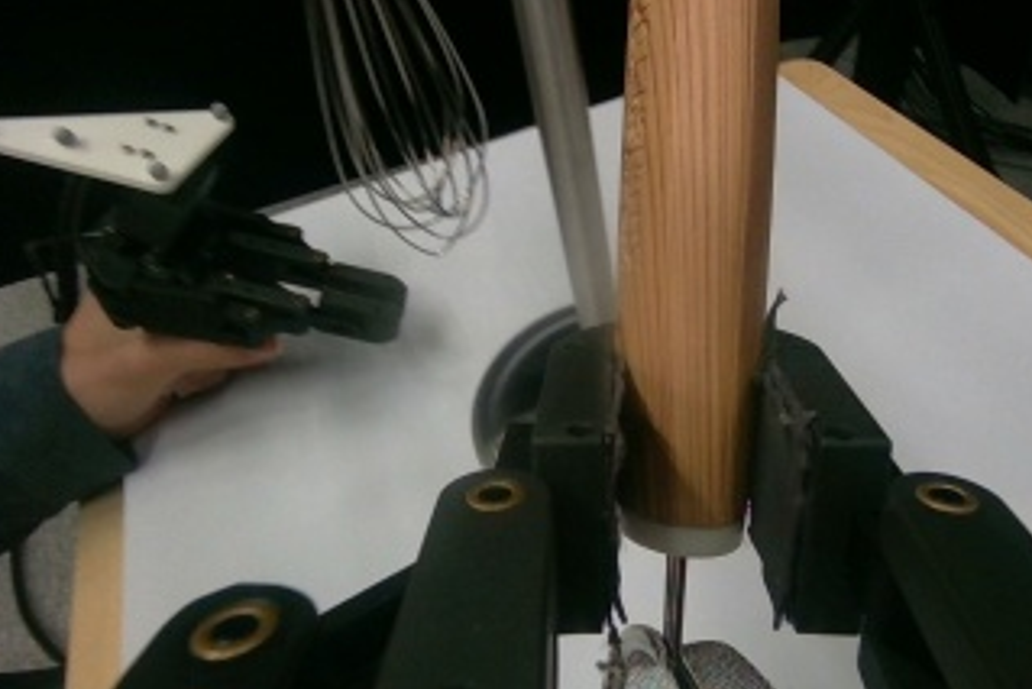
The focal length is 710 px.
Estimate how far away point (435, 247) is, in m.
0.460
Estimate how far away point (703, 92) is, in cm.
8.9
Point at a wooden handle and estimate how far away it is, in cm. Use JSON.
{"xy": [703, 8], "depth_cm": 8.8}
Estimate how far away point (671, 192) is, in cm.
9.1
